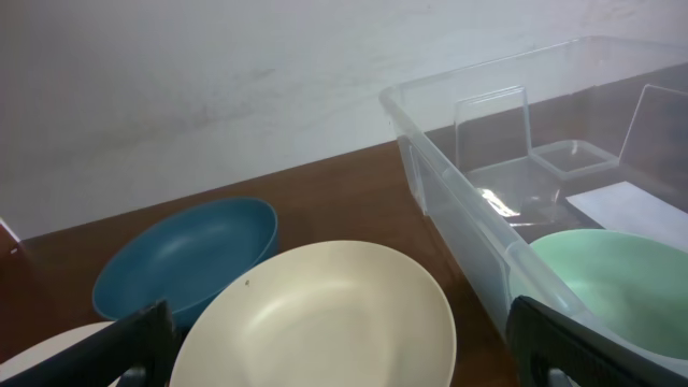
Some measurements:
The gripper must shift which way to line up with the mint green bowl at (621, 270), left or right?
Right.
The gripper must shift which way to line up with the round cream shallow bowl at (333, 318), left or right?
Left.
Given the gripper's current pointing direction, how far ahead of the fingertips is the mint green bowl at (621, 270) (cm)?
~13cm.
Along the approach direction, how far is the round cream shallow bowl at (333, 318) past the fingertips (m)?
~0.16m.
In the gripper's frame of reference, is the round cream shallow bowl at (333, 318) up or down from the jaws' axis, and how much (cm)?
Down: 17cm.
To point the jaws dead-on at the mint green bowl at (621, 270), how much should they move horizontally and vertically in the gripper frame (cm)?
Right: 20cm, down: 9cm.
